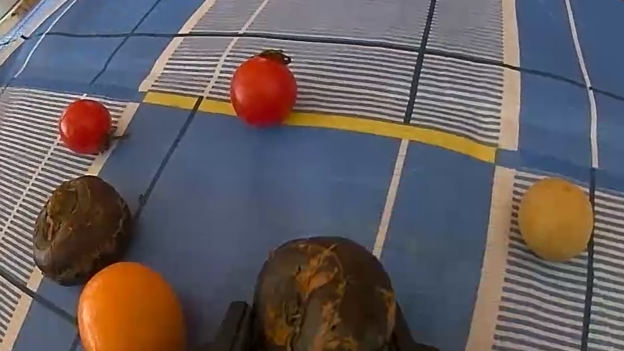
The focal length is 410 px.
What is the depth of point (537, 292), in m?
0.116
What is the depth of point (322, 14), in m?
0.198
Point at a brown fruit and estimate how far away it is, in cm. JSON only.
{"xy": [324, 325], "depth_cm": 9.0}
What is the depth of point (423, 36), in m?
0.179
